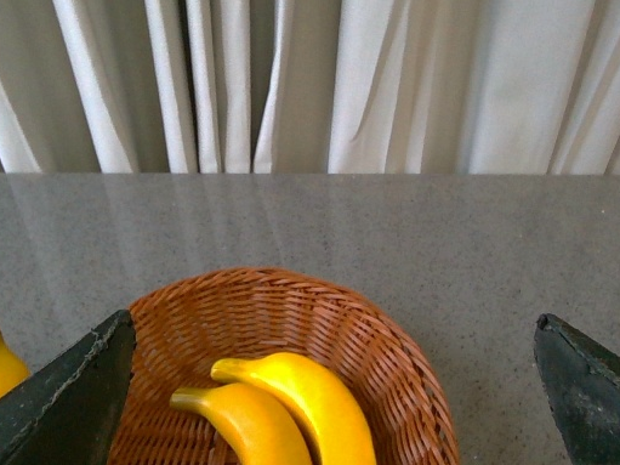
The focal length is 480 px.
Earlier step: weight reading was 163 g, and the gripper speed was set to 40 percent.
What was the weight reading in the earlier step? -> 163 g
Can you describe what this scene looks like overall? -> A round brown wicker basket holding two yellow bananas sits on a speckled grey surface, with pale curtains hanging behind it. Dark, textured gripper fingers reach in from the left and right edges. Part of another yellow object shows at the far left.
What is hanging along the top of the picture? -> Those are pale, off-white curtains.
what is distance of the spot at (312,79) to the camera -> 22.7 inches
Relative to the camera, is the basket at (404,372) nearer than the spot at (271,345)? Answer yes or no. -> yes
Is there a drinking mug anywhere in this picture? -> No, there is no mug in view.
